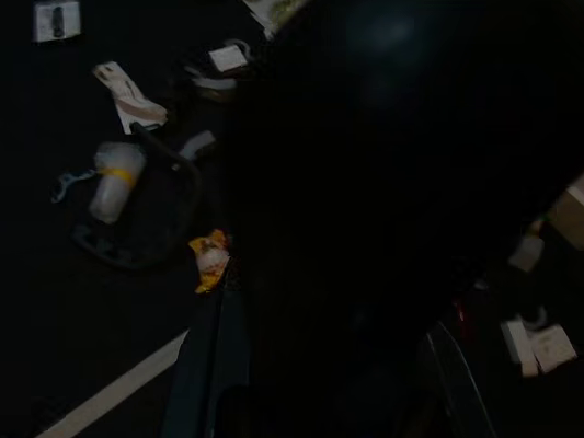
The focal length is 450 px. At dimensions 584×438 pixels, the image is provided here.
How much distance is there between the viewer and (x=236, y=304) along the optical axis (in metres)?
0.078

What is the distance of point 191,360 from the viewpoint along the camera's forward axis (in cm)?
6.9

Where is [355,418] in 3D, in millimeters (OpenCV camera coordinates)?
(9, 30, 68)

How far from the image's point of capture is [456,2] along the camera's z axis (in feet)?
0.145

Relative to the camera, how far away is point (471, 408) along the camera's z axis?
0.224 feet

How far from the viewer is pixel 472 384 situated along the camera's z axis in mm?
76

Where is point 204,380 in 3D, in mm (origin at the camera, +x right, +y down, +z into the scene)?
(-13, 24, 66)

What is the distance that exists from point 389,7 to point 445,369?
0.057 m

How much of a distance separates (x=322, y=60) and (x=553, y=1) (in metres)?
0.026

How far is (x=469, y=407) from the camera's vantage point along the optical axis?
0.068 meters

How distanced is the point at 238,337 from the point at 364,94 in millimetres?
46

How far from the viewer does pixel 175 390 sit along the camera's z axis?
0.066m

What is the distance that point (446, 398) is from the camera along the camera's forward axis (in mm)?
69

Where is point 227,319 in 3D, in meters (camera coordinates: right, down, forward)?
(-0.011, 0.017, 0.075)

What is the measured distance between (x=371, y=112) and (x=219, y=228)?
0.764 m

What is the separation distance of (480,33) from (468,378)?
2.10 inches

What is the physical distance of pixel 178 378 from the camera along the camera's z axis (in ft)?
0.220
